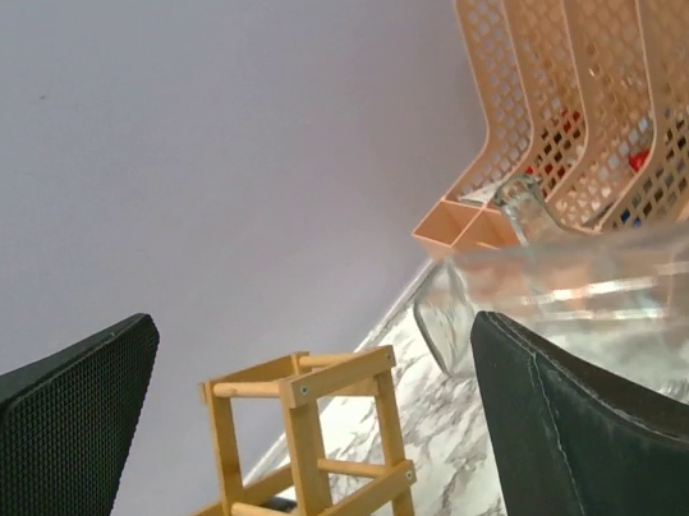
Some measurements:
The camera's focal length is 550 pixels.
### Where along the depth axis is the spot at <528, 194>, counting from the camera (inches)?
Its depth is about 14 in.

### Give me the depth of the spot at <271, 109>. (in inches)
Around 26 in.

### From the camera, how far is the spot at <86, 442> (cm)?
Estimated at 11 cm.

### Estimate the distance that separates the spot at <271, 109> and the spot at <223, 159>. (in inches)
About 3 in.

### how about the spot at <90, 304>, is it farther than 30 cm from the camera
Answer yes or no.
Yes

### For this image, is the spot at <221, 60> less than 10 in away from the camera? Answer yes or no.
No

